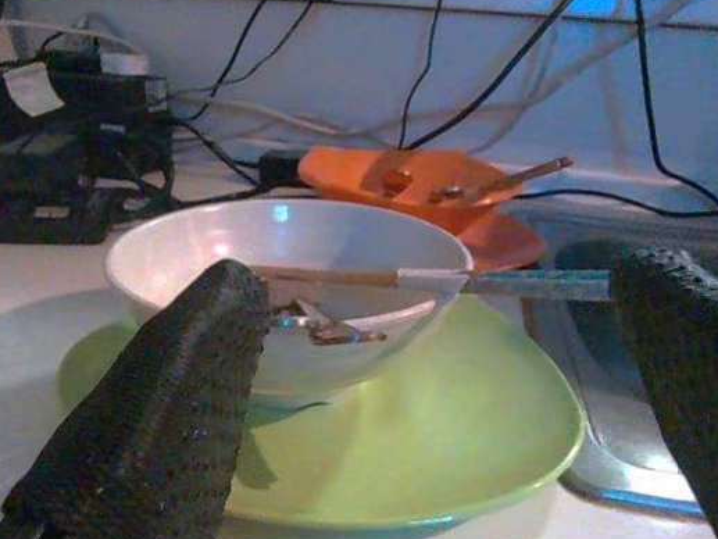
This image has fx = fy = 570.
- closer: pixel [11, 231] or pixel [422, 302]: Pixel [422, 302].
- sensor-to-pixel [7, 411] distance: 26.6 centimeters.
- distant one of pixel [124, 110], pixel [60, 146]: Pixel [124, 110].
